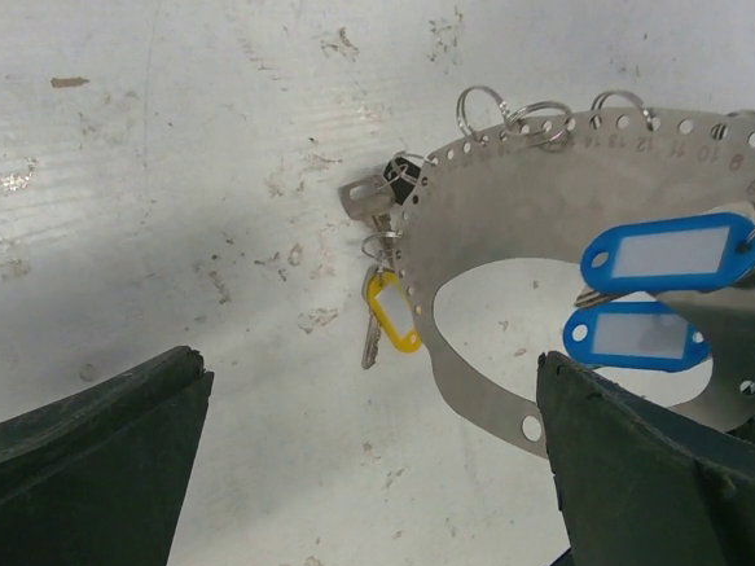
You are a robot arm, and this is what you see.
Would it be wrong to say the blue tag at column 626, row 334 is in the right half of the picture? No
If the yellow tag at column 385, row 297 and the blue tag at column 626, row 334 swapped places, would the yellow tag at column 385, row 297 look smaller to the camera afterward? No
From the camera's angle, does the blue tag at column 626, row 334 head right if it's pushed away from the yellow tag at column 385, row 297? Yes
If a sonar at the camera pinged, whose echo would come back last, the blue tag at column 626, row 334 or the yellow tag at column 385, row 297? The yellow tag
